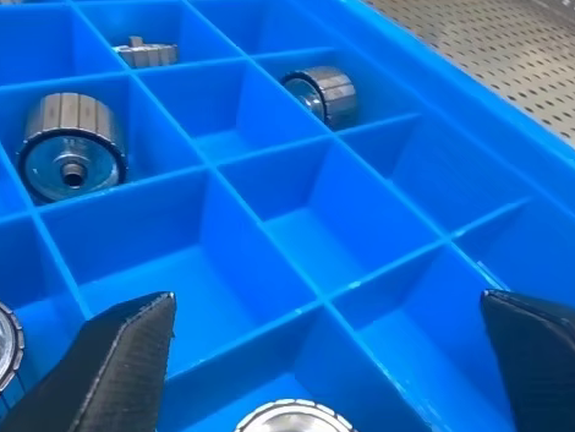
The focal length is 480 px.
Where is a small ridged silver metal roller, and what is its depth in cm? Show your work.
Position in the image: (72, 154)
Endpoints: (19, 156), (118, 131)
Apparent span = √((118 - 19)² + (156 - 131)²) = 102 px
Actual span ≈ 3.2 cm
Depth = focal length × actual span / apparent span = 480 × 3.2 / 102 = 15.1 cm
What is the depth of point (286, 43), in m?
0.243
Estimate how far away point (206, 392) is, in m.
0.122
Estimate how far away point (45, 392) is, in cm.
6.6
